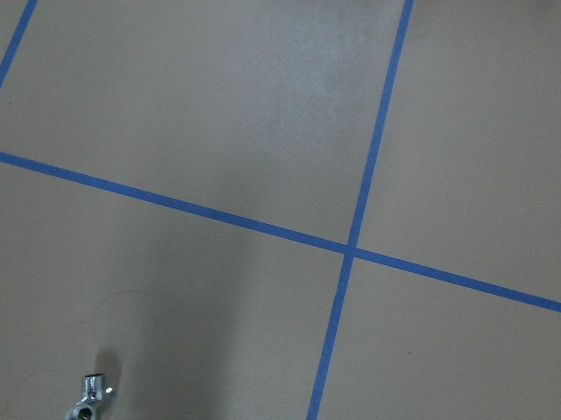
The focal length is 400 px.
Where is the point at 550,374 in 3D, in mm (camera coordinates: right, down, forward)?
(280, 172, 416)

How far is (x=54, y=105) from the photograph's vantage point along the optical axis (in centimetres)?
42.3

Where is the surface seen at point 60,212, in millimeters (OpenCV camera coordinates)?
(-222, 4, 407)

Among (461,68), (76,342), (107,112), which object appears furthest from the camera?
(461,68)

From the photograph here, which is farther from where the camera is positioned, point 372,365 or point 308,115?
point 308,115

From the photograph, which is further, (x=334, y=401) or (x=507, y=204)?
(x=507, y=204)

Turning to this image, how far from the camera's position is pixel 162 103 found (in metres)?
0.431

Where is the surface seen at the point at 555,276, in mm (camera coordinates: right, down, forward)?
(295, 74, 432)

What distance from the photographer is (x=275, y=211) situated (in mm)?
422

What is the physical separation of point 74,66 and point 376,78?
1.074 feet

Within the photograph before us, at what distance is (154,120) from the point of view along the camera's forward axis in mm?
428

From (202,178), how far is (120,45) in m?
0.173

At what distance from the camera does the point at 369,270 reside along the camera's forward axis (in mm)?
420

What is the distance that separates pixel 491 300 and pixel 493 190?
0.119 m

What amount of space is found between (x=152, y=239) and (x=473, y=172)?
0.350 metres

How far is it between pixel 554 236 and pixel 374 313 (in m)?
0.218

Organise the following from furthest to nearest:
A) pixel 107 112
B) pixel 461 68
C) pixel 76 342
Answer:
pixel 461 68, pixel 107 112, pixel 76 342

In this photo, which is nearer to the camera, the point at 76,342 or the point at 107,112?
the point at 76,342

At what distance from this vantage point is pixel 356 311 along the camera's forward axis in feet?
1.353

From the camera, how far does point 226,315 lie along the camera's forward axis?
0.403 metres

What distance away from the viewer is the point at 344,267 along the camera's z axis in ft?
1.373

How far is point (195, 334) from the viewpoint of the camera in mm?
399

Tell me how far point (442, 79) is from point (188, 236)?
1.086ft
